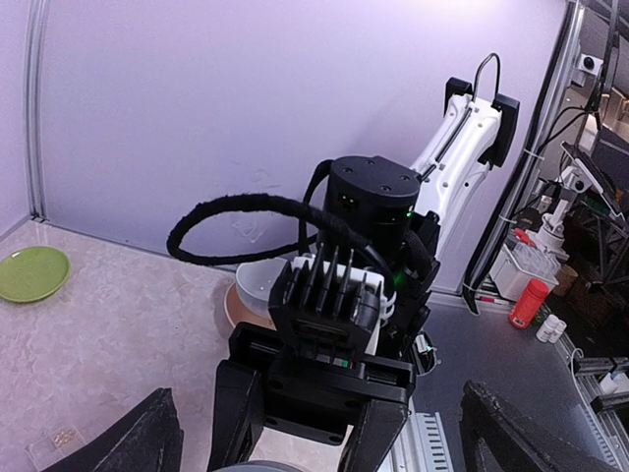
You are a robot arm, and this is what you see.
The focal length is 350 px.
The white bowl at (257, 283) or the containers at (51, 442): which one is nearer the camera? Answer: the containers
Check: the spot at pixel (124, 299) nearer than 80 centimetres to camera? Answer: yep
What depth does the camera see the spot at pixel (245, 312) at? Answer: 52.1 centimetres
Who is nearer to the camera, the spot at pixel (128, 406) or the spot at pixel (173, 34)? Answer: the spot at pixel (128, 406)
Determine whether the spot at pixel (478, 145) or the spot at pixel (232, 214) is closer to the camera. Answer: the spot at pixel (478, 145)
